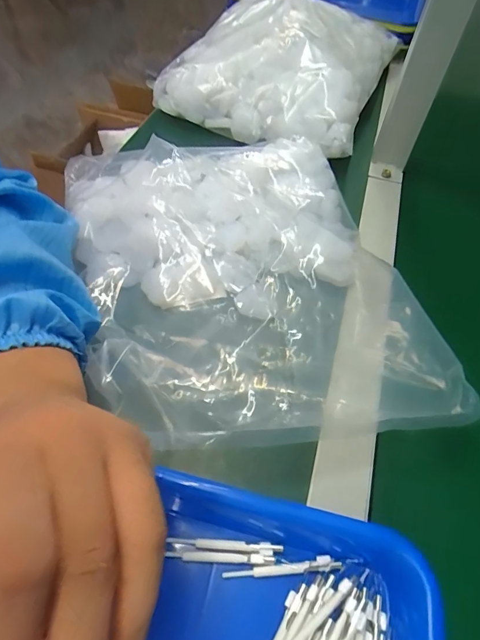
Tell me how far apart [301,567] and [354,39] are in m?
0.585

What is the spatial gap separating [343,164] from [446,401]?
0.298m

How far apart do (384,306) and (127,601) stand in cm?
28.4

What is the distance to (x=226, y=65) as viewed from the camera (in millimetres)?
477

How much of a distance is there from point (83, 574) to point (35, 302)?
167mm

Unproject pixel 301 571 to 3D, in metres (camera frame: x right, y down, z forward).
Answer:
(0.036, 0.147, 0.239)

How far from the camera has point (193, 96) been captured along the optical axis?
48.0 centimetres

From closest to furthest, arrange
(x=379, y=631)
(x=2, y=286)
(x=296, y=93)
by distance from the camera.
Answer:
(x=379, y=631), (x=2, y=286), (x=296, y=93)

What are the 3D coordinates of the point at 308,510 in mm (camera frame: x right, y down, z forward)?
(41, 112, 240)

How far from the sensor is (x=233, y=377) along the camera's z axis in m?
0.313

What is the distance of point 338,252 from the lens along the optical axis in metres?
0.373

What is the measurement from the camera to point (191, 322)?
1.144ft

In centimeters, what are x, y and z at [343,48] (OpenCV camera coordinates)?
(13.8, -36.0, 52.9)

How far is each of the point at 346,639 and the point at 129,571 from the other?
0.138m

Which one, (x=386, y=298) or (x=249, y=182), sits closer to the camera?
(x=386, y=298)

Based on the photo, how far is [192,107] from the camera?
49.1cm

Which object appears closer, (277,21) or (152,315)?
(152,315)

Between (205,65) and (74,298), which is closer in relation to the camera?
(74,298)

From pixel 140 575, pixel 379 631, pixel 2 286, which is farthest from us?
pixel 2 286

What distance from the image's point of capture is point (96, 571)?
0.137m

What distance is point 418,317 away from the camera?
0.331m

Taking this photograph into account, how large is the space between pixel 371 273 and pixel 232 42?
0.384 m

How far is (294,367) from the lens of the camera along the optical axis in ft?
1.035
